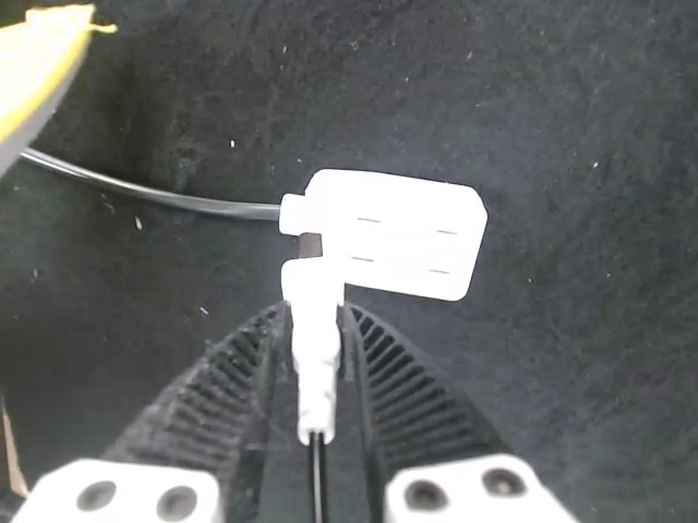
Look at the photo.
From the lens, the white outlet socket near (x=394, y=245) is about 14 cm away.
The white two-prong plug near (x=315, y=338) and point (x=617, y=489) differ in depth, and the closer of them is the white two-prong plug near (x=315, y=338).
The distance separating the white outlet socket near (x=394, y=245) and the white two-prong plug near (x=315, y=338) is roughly 4 cm.
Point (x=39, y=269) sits 16 cm from the camera.
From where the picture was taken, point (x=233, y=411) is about 9 cm away.
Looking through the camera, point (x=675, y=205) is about 15 cm away.
